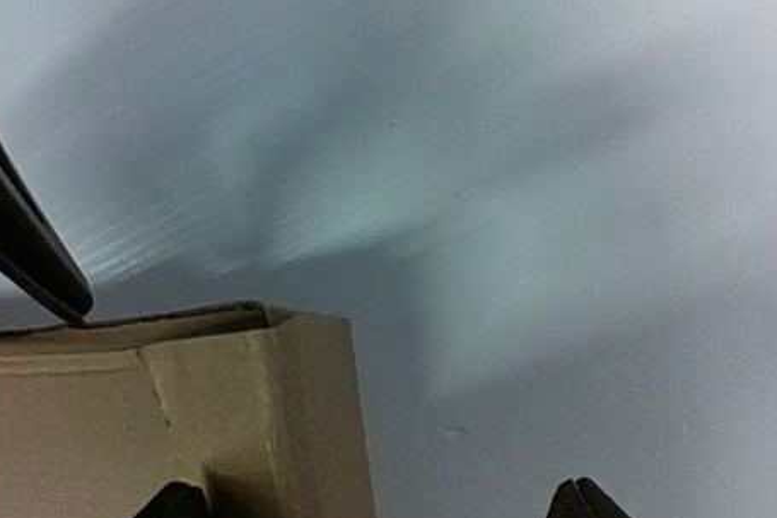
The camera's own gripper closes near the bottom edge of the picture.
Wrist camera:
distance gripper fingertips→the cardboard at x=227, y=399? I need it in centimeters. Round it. Approximately 3 centimeters
